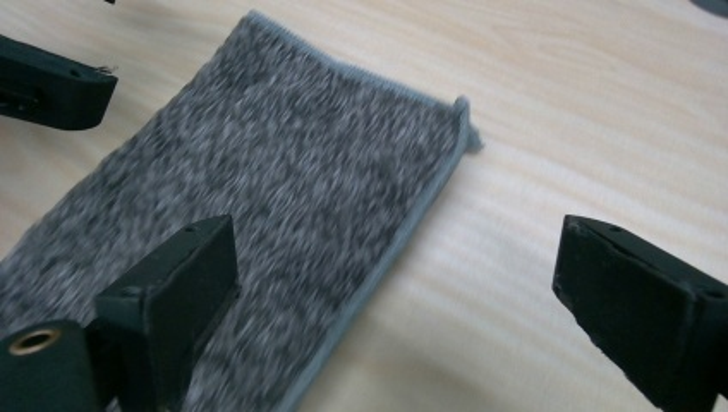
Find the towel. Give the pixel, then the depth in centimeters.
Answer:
(284, 198), 15.7 centimeters

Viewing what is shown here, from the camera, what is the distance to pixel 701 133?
0.541ft

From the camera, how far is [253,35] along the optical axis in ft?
0.613

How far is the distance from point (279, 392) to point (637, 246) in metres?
0.115

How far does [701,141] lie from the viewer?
0.536 feet

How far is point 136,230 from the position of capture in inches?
5.90

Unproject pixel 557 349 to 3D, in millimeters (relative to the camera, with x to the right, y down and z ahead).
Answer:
(69, 51, 131)

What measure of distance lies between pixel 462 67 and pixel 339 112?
69 millimetres

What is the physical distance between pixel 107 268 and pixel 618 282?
6.40 inches

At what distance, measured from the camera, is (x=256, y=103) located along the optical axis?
0.583 feet

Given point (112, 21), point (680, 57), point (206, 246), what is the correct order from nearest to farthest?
point (206, 246) < point (680, 57) < point (112, 21)

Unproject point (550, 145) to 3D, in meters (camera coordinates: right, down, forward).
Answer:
(0.084, -0.027, 0.167)

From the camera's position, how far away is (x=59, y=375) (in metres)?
0.049

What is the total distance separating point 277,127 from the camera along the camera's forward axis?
172 mm

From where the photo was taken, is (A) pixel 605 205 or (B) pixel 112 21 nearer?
(A) pixel 605 205

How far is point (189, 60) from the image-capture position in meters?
0.202

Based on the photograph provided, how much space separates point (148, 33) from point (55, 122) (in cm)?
11.6

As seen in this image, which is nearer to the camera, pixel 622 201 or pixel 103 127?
pixel 622 201
